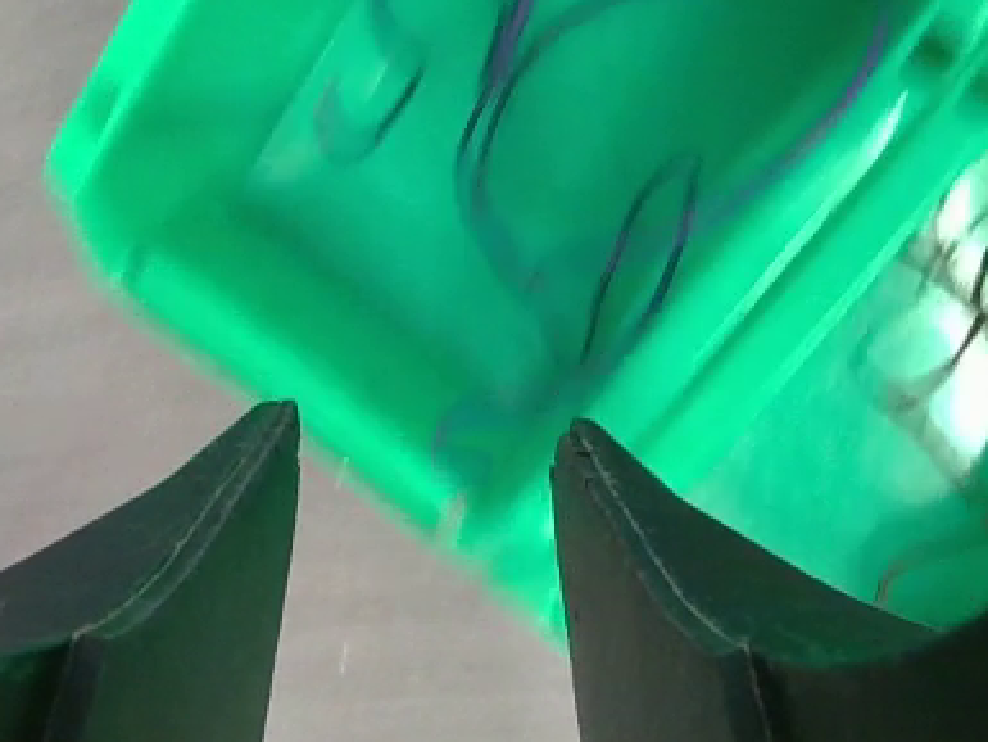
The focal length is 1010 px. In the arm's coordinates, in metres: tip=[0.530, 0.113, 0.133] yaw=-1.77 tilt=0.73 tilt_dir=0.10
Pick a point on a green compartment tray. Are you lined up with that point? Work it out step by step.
Green compartment tray: at (250, 165)
Going straight down, the gripper lands at: (537, 312)
Offset right in the picture ~ -0.074 m
Offset up in the picture ~ 0.035 m
Picture right, in the arm's axes = (cos(yaw), sin(yaw)) = (cos(-1.77), sin(-1.77)) = (-0.198, -0.980)
Picture up, in the arm's axes = (-sin(yaw), cos(yaw)) = (0.980, -0.198)
Move = offset right * picture right + offset up * picture up = -0.074 * (-0.198, -0.980) + 0.035 * (0.980, -0.198) = (0.049, 0.066) m
New position = tip + move = (0.530, 0.113) + (0.049, 0.066) = (0.579, 0.179) m
Distance to move = sqrt(0.049**2 + 0.066**2) = 0.082 m
Lined up (within 0.02 m)? 0.082 >= 0.02, so no
